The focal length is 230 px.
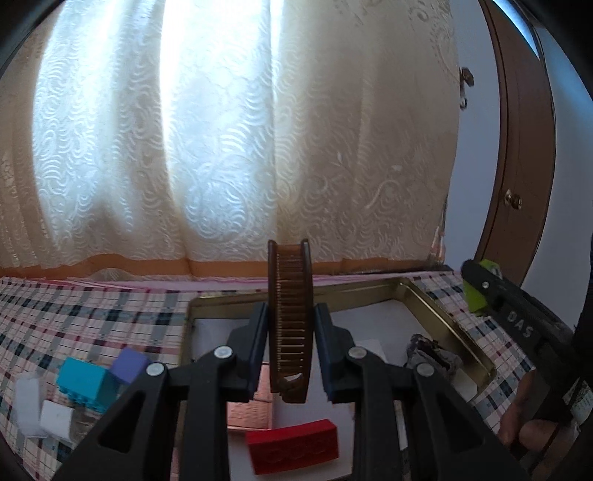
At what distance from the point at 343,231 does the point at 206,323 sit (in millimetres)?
237

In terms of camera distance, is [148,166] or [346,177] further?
[346,177]

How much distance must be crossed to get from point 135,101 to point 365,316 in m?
0.403

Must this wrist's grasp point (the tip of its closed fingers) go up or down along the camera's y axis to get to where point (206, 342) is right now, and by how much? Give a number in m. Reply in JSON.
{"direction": "down", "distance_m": 0.061}

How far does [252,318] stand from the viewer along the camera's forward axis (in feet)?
0.343

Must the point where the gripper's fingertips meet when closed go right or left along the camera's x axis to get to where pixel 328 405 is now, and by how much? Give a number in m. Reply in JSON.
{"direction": "right", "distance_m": 0.035}

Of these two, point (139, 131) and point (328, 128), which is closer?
point (139, 131)

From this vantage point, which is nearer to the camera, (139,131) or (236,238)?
(139,131)

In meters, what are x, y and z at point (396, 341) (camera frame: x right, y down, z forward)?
(0.128, 0.106, 0.238)

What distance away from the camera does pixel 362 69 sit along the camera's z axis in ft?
0.711

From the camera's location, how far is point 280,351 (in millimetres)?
112

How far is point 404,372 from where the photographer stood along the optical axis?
0.232 ft

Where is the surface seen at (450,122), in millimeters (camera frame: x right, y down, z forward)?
(274, -224, 266)

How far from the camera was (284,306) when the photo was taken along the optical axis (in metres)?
0.114

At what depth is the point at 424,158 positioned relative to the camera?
296 millimetres

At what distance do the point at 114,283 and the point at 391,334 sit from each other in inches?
16.61

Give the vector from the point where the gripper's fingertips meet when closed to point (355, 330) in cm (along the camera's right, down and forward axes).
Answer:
(8.1, 6.0, 12.8)

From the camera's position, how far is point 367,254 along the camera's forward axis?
0.375m

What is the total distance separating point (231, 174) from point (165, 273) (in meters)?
0.191

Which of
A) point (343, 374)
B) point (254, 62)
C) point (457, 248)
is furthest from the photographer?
point (457, 248)

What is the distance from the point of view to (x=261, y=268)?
0.348 meters

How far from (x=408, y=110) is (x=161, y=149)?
34.6 cm

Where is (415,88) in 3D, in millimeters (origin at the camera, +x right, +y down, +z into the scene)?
(186, -244, 231)

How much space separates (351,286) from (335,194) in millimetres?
130

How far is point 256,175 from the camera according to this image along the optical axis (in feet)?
0.881

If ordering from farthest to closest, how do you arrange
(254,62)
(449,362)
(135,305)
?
1. (135,305)
2. (254,62)
3. (449,362)

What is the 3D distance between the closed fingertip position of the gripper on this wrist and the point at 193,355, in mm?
139
